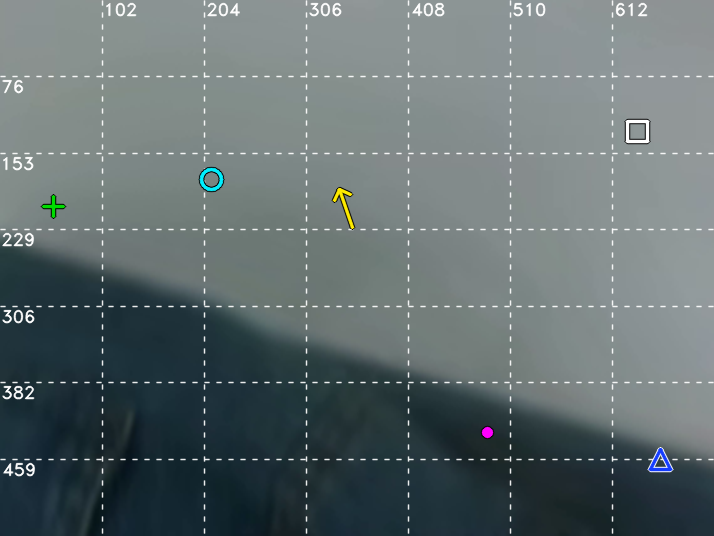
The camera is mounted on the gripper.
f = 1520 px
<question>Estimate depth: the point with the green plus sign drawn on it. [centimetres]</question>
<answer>Roughly 45.2 centimeters.</answer>
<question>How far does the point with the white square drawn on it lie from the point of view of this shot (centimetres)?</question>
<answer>Estimated at 41.2 centimeters.</answer>
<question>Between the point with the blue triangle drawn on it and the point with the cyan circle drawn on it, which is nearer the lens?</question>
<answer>The point with the blue triangle drawn on it is closer to the camera.</answer>
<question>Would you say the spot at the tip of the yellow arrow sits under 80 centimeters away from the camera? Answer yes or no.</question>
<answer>yes</answer>
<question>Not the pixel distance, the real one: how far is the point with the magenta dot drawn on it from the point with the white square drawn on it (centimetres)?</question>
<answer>9.0 centimeters or so.</answer>
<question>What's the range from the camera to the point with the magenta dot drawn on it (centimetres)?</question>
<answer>Estimated at 38.7 centimeters.</answer>
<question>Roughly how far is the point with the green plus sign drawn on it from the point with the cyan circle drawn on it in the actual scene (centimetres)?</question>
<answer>Best guess: 5.0 centimeters.</answer>
